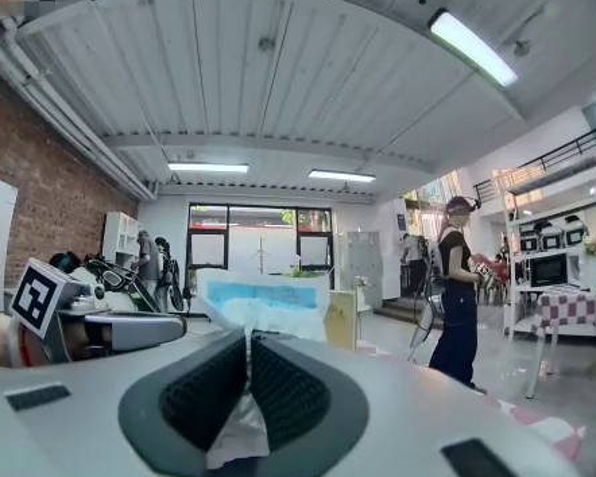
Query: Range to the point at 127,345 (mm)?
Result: approximately 145 millimeters
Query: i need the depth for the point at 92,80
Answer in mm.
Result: approximately 1036 millimeters
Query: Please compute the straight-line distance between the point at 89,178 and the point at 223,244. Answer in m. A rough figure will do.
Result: approximately 2.85 meters
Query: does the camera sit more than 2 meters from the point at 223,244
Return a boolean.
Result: true
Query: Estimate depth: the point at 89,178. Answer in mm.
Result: approximately 1877 millimeters
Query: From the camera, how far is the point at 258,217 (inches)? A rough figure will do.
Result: approximately 174 inches
